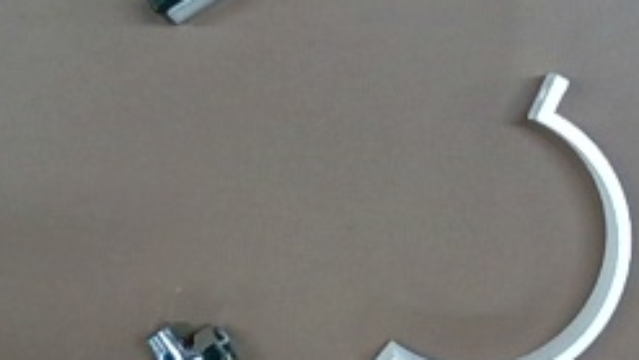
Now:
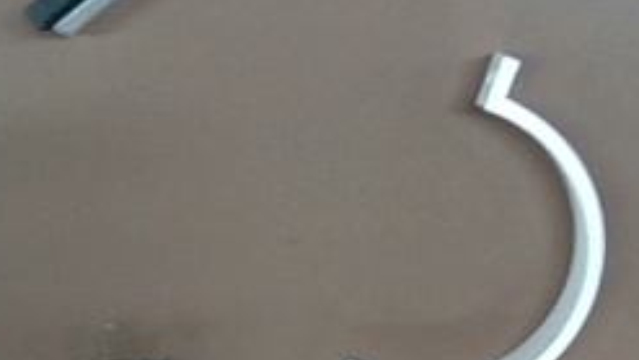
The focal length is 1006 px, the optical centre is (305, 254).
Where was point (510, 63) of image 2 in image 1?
[561, 82]
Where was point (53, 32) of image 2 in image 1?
[165, 17]
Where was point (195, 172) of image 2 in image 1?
[272, 155]
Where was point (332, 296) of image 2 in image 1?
[382, 279]
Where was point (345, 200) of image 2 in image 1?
[403, 193]
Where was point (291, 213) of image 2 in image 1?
[353, 200]
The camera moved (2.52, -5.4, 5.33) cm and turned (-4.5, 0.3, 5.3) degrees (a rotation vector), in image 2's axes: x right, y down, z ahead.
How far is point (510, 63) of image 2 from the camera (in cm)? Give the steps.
Match in image 1: (561, 82)
Lens distortion: small
Corrected for the turn = (561, 82) rotated by (4.5, -0.3, -5.3) degrees = (539, -23)
Disparity in y = -23 - 63 = -86 px
Pixels from centre = -23 - 254 = -277 px
Depth = (focal length * move down - pixels from centre * move ahead) / disparity = (1006 * (-5.4) - (-277) * 5.33) / (-86) = (-5432.4 - (-1476.41)) / (-86) = -3955.99 / (-86) = 46.0 cm
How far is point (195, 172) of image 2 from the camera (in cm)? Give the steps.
Match in image 1: (272, 155)
Lens distortion: small
Corrected for the turn = (272, 155) rotated by (4.5, -0.3, -5.3) degrees = (254, 78)
Disparity in y = 78 - 172 = -94 px
Pixels from centre = 78 - 254 = -176 px
Depth = (focal length * move down - pixels from centre * move ahead) / disparity = (1006 * (-5.4) - (-176) * 5.33) / (-94) = (-5432.4 - (-938.08)) / (-94) = -4494.32 / (-94) = 47.8 cm
